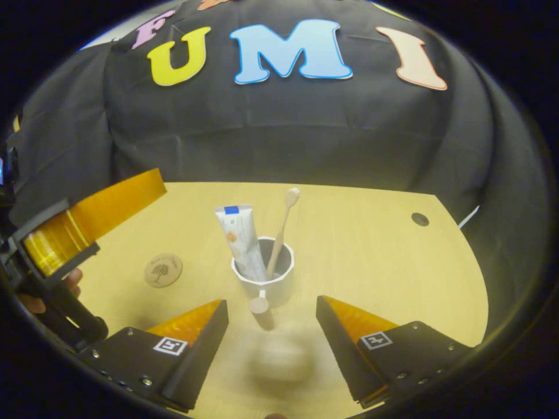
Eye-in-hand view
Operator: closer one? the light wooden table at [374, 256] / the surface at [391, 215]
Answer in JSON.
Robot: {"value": "light wooden table at [374, 256]"}
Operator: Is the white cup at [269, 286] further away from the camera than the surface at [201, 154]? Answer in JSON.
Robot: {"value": false}
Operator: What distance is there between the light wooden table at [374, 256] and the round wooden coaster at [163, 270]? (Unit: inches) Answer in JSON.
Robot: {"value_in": 16.2}
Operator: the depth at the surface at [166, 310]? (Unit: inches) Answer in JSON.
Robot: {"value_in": 8.9}
